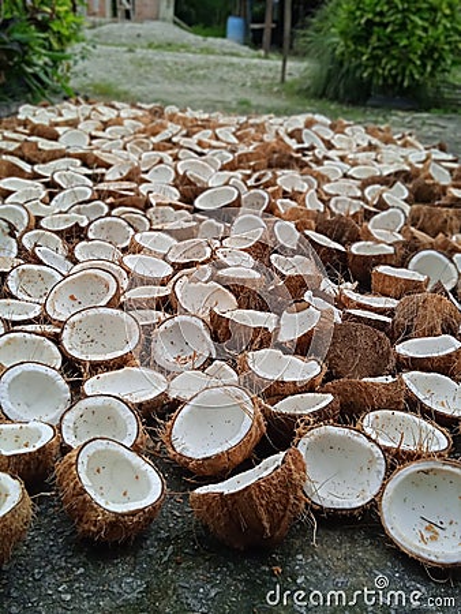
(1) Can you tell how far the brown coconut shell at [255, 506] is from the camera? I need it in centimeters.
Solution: 110.8 centimeters.
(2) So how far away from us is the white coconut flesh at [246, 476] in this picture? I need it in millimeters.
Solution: 1165 millimeters.
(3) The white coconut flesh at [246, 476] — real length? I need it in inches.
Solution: 4.0 inches.
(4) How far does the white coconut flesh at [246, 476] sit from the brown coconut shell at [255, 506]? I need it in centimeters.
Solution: 6.1 centimeters.
